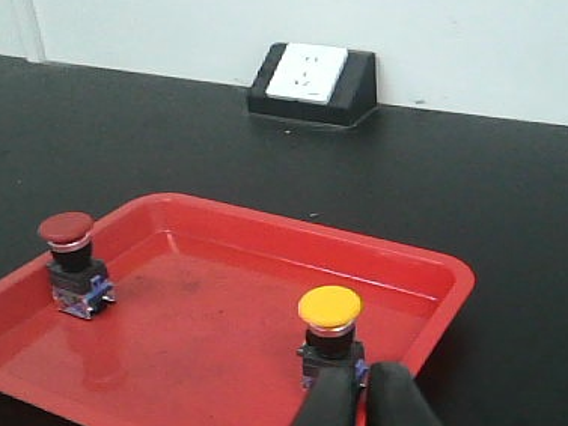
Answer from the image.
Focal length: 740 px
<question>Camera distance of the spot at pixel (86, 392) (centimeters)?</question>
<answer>51.6 cm</answer>
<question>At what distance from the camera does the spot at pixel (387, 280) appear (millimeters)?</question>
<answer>598 mm</answer>
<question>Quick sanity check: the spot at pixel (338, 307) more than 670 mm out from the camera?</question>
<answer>no</answer>
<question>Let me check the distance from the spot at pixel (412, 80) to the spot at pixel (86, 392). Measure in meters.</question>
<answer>0.596 m</answer>
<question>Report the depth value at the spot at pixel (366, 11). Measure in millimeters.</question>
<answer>934 mm</answer>
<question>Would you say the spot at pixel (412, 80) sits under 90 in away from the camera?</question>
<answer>yes</answer>
